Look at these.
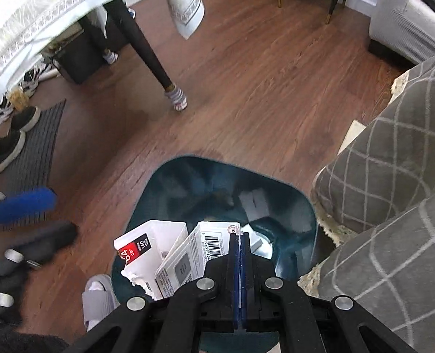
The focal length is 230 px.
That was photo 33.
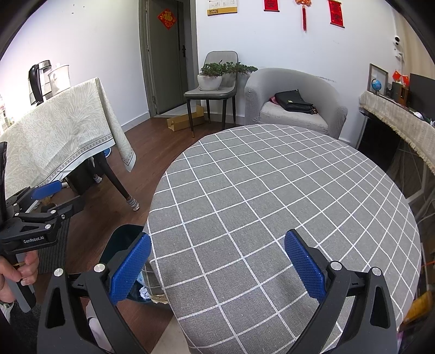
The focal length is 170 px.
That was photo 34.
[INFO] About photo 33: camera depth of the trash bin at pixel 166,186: 33.0 cm
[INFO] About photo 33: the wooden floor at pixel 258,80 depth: 71.9 cm
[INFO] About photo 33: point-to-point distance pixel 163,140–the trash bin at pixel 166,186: 36.0 cm
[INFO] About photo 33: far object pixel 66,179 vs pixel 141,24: pixel 141,24
